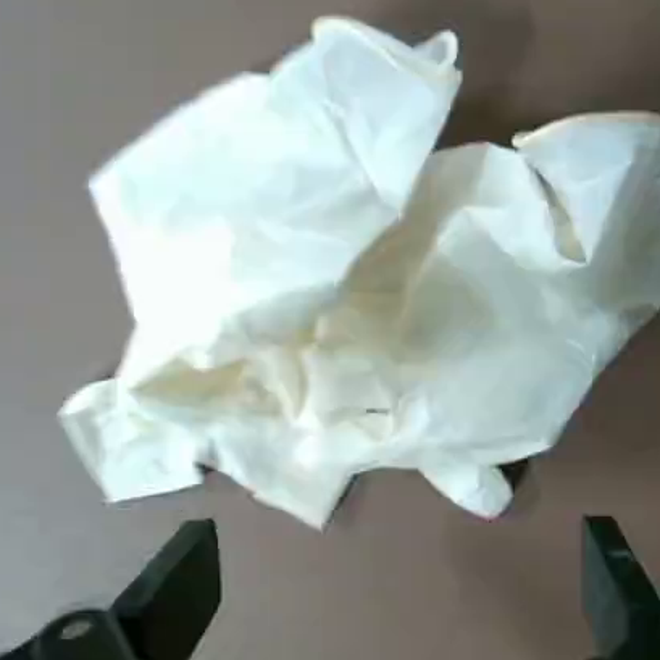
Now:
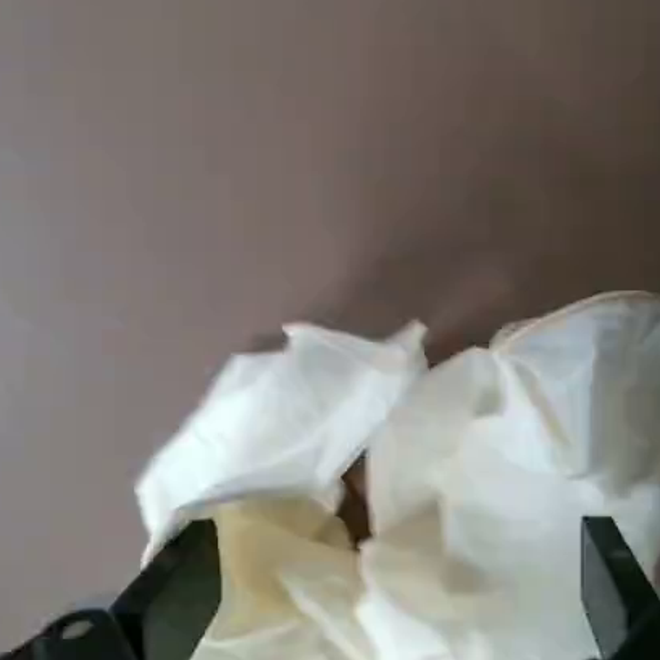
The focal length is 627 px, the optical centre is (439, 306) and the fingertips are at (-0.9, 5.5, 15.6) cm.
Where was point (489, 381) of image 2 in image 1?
[500, 175]
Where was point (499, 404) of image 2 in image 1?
[504, 197]
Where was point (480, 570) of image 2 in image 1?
[434, 339]
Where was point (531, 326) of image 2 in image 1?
[574, 120]
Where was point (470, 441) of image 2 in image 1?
[460, 225]
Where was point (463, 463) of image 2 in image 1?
[445, 245]
